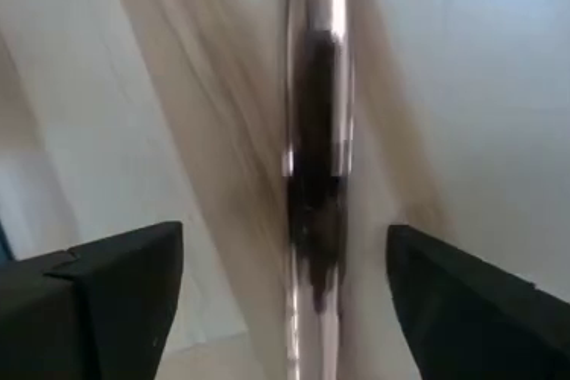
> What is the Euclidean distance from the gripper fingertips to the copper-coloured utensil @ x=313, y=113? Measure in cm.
3.1
